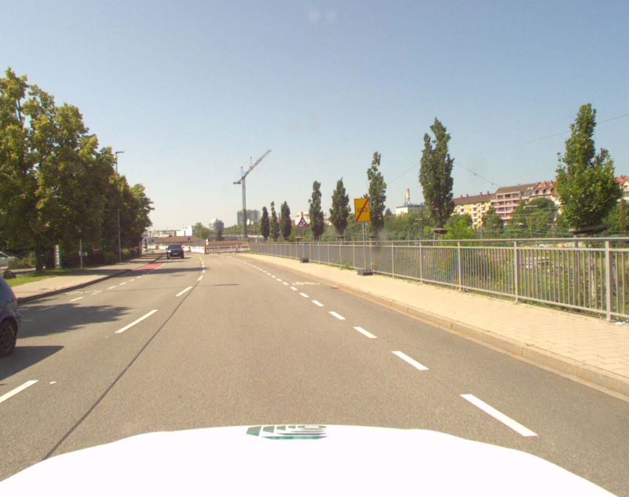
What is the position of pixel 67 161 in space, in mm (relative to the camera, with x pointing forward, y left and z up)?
(26241, 13710, 4753)

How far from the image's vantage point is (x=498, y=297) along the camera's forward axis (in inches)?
449

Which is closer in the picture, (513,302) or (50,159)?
(513,302)

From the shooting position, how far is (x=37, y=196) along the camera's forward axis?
81.8ft

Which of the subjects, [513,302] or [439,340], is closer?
[439,340]

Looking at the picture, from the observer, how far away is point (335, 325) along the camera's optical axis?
8890mm

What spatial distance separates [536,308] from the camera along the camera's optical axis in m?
9.57

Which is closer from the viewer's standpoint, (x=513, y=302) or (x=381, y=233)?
(x=513, y=302)

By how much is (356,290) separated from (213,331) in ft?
22.5

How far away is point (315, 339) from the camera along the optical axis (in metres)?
7.56

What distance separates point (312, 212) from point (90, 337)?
3035 centimetres

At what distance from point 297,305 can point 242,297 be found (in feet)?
7.30

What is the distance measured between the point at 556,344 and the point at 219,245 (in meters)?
68.6

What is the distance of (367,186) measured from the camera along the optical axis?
24.2 m

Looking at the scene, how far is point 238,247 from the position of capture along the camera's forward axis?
247ft

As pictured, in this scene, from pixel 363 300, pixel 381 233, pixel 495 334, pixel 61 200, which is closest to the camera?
pixel 495 334

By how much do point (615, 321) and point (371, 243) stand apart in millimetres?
12065

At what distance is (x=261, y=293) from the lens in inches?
581

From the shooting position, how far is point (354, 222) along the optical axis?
19144 millimetres

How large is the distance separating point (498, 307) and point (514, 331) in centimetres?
232

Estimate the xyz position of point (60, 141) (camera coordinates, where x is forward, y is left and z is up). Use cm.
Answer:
(2679, 1443, 600)

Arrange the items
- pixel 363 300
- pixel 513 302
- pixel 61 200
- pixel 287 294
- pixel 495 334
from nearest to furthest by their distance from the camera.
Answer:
1. pixel 495 334
2. pixel 513 302
3. pixel 363 300
4. pixel 287 294
5. pixel 61 200

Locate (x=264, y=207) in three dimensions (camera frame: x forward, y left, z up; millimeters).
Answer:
(65660, 6913, 5472)
